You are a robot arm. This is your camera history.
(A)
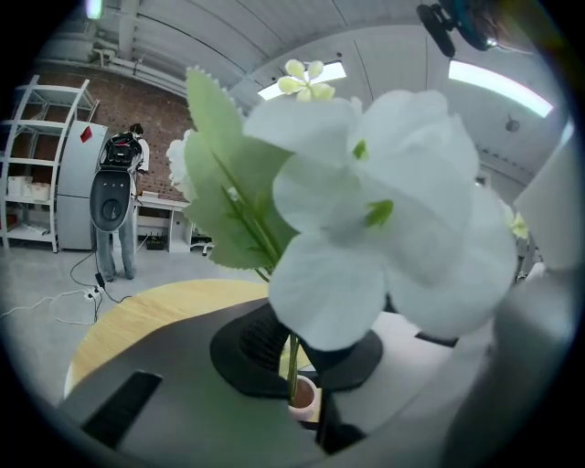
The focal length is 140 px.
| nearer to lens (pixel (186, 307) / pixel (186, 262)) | pixel (186, 307) |
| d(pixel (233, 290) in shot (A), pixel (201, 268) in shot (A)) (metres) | 1.62 |
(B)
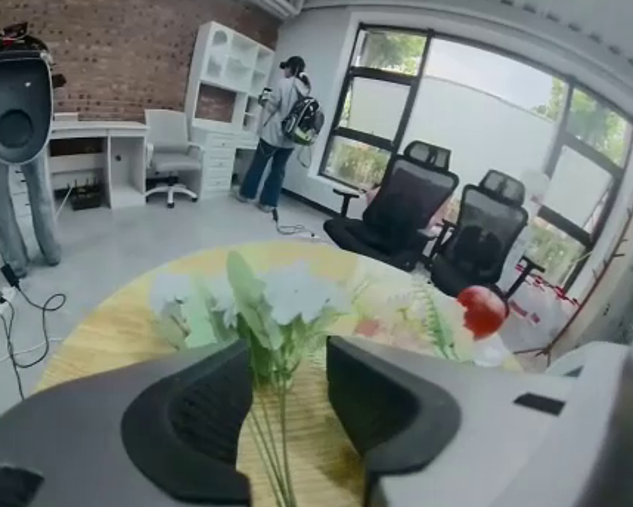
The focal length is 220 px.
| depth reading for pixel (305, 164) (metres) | 2.73 |
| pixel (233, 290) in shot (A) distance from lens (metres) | 0.38 |
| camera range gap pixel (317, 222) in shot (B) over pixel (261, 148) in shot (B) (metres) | 0.51 |
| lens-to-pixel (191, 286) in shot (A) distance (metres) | 0.32 |
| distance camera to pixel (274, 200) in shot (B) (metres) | 2.28 |
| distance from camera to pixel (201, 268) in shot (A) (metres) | 1.60 |
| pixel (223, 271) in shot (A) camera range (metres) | 1.71 |
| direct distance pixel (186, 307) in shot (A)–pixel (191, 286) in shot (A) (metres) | 0.09 |
